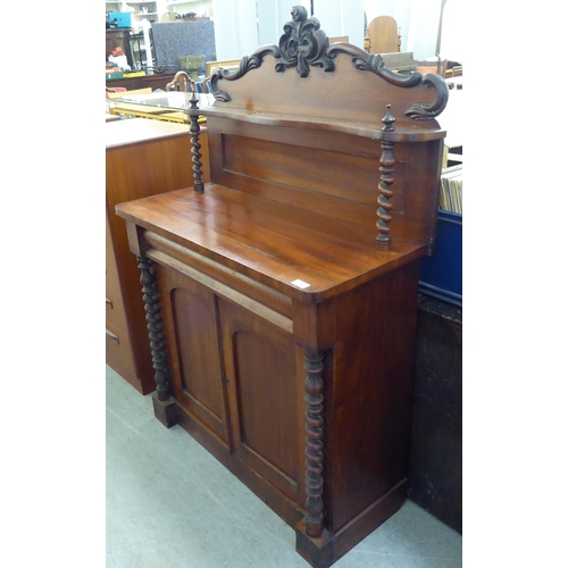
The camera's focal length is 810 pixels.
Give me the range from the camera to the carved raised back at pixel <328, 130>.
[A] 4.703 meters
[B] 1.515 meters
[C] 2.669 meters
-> C
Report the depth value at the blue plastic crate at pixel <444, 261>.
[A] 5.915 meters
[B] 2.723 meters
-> B
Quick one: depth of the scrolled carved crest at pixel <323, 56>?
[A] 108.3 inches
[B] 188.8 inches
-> A
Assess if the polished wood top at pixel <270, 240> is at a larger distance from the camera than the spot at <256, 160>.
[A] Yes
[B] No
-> B
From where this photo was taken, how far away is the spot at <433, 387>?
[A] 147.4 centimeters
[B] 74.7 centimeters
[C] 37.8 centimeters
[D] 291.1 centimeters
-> D
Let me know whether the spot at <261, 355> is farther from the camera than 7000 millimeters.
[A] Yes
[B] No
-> B
